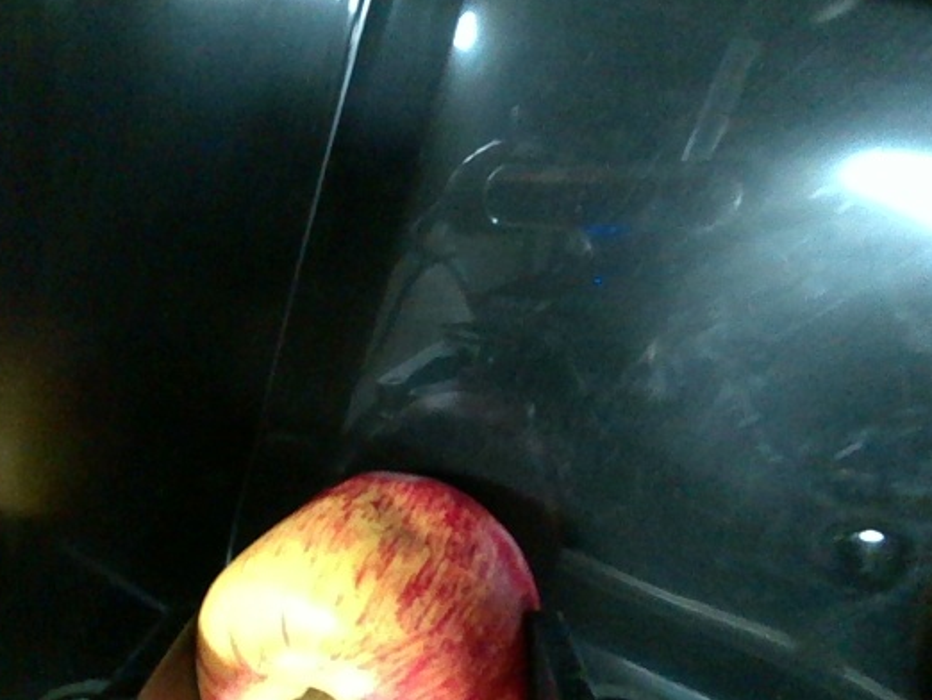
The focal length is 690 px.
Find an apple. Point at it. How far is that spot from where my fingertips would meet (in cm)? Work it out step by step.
Where the fingertips would meet: at (363, 658), depth ≈ 16.4 cm
Apple: at (363, 652), depth ≈ 12.3 cm
Forward = object depth − fingertip depth = 12.3 − 16.4 = -4.1 cm
Right of the fingertips ≈ 0.2 cm
Down from the fingertips ≈ -1.7 cm
Straight-line distance = √(forward² + right² + down²) = √((-4.1)² + 0.2² + (-1.7)²) = 4.4 cm
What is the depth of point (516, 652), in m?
0.138
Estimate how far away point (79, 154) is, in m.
0.101
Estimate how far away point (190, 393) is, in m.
0.154
